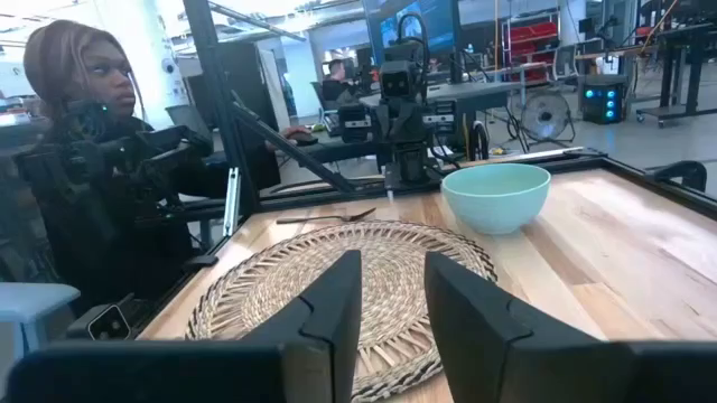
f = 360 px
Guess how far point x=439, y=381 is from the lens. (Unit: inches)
11.4
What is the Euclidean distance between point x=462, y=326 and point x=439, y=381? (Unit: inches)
9.8
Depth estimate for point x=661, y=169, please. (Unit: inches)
22.4
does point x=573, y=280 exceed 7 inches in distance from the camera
Yes
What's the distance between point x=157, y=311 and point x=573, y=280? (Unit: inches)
19.7
